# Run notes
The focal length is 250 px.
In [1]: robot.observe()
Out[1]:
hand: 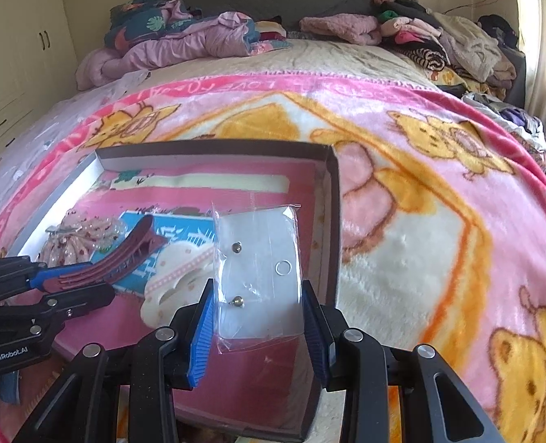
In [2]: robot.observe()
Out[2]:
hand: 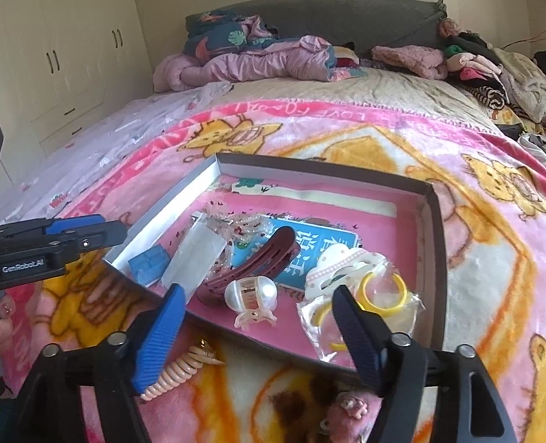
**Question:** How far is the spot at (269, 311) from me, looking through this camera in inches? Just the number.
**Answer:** 6.8

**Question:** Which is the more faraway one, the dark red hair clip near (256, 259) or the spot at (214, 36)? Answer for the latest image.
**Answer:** spot at (214, 36)

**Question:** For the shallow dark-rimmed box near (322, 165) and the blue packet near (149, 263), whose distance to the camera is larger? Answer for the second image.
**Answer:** shallow dark-rimmed box

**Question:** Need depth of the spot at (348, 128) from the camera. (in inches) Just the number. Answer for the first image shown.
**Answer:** 12.8

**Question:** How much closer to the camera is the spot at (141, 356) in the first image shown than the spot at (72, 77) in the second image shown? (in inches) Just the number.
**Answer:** 52.3

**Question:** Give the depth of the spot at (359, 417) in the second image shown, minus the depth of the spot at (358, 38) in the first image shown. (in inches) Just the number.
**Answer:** -37.9

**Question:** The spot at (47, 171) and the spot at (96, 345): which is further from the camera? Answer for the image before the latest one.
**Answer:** spot at (47, 171)

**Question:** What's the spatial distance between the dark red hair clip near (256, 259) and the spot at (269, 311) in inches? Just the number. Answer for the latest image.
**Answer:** 2.6

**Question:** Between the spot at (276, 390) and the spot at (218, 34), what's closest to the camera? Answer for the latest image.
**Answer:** spot at (276, 390)

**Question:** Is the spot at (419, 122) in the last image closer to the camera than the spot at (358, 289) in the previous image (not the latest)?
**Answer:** no

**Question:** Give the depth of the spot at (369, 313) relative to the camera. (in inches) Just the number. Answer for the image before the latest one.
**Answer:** 5.9

